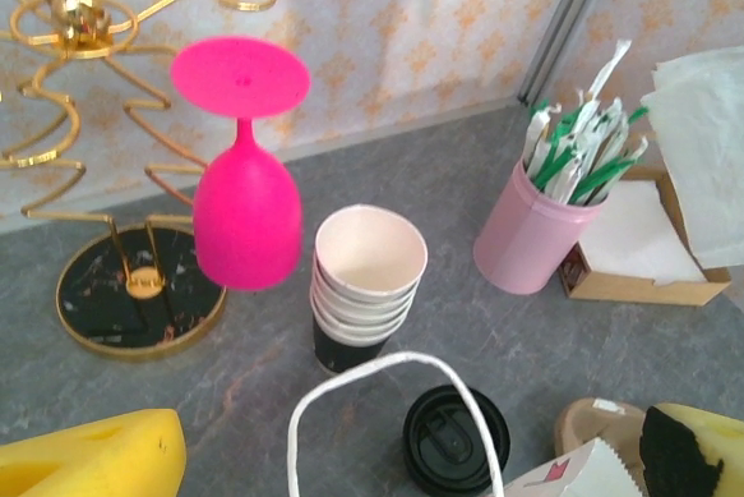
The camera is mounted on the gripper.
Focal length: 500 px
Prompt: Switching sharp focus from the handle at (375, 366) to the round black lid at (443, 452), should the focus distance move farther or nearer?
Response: farther

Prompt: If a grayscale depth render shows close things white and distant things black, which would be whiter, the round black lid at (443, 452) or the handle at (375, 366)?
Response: the handle

